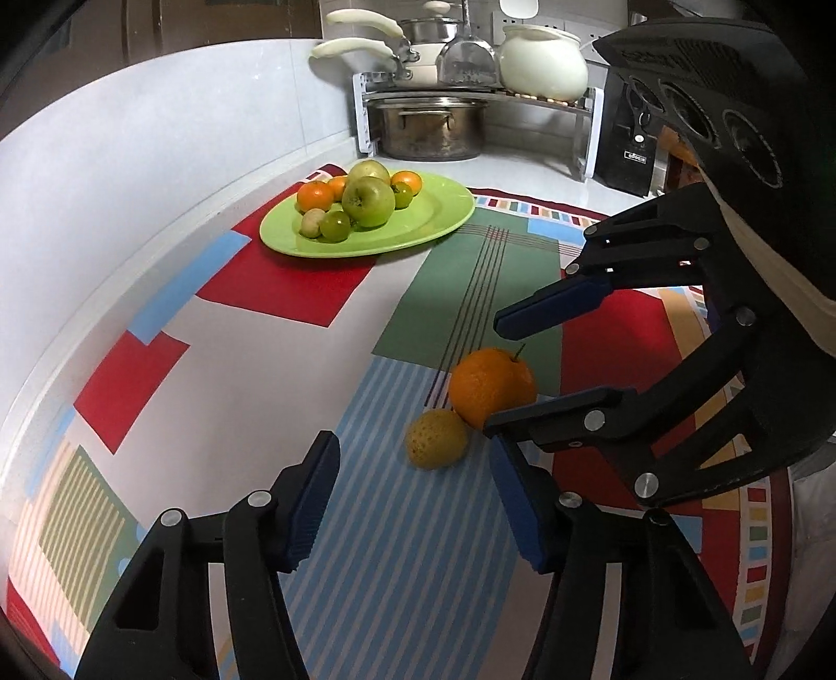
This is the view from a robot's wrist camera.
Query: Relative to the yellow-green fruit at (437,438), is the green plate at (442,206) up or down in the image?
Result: up
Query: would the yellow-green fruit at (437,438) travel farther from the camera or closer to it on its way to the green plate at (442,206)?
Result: farther
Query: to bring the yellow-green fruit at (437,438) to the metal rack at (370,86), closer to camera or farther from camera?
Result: farther
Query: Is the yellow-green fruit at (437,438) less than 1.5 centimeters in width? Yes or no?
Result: no
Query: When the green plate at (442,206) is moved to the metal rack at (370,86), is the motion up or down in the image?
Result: up
